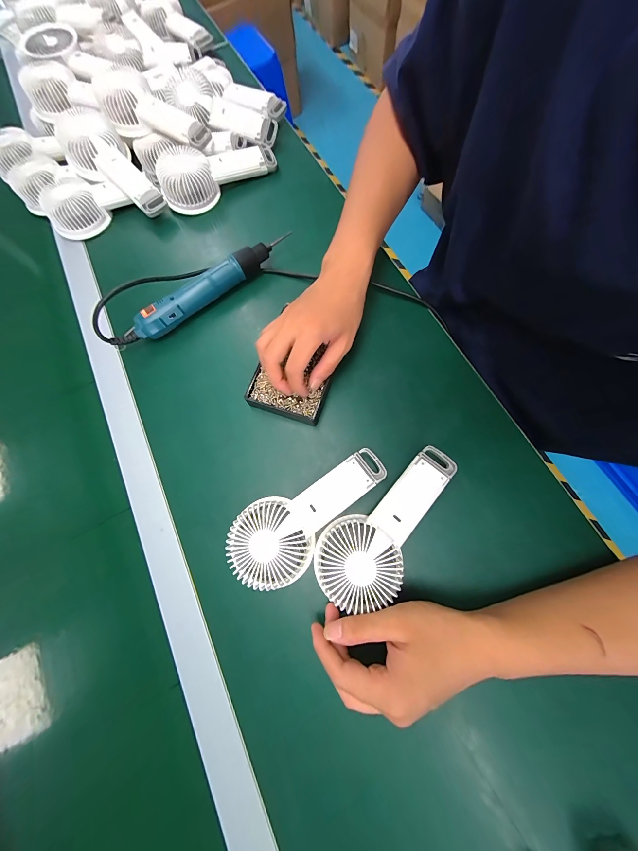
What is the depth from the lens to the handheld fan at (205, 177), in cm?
43.2
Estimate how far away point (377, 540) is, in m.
0.257
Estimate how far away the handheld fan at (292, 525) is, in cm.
28.4
